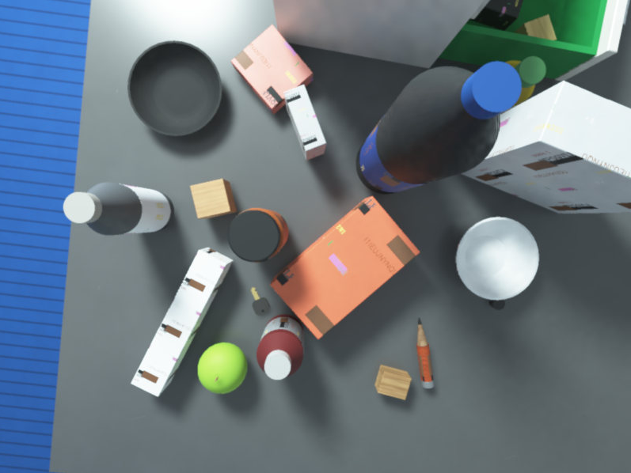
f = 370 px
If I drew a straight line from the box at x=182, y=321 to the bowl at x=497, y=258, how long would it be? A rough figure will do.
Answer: 45 centimetres
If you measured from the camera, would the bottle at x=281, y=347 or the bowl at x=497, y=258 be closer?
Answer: The bottle
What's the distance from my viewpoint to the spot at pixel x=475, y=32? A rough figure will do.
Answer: 44 centimetres
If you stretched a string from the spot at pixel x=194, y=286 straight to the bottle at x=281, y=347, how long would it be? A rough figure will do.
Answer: 15 centimetres
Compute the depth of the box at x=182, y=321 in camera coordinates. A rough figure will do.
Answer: 49 centimetres
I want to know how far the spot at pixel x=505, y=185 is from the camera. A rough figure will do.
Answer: 50 centimetres
